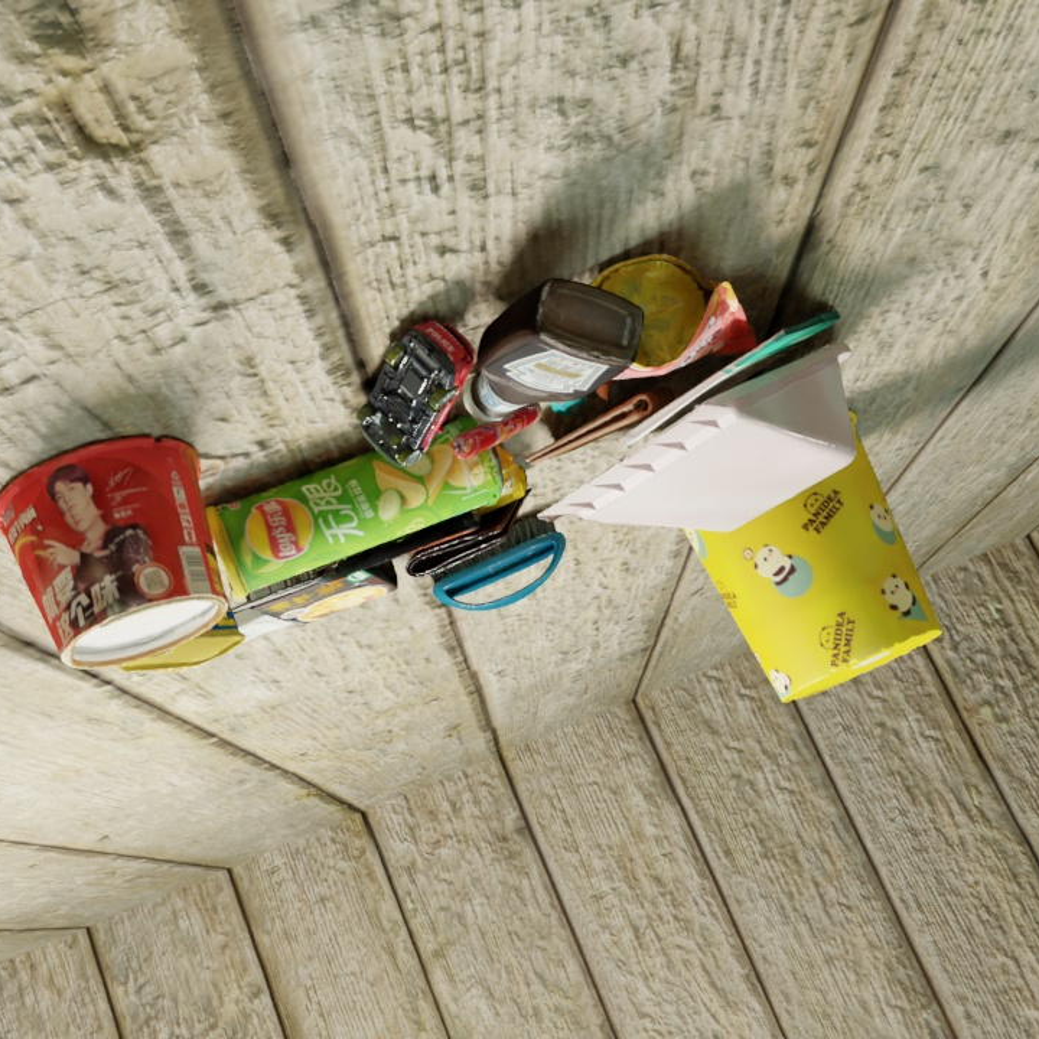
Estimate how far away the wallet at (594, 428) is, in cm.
108.9
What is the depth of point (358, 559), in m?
1.038
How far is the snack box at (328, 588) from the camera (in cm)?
115.8
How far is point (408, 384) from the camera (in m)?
0.844
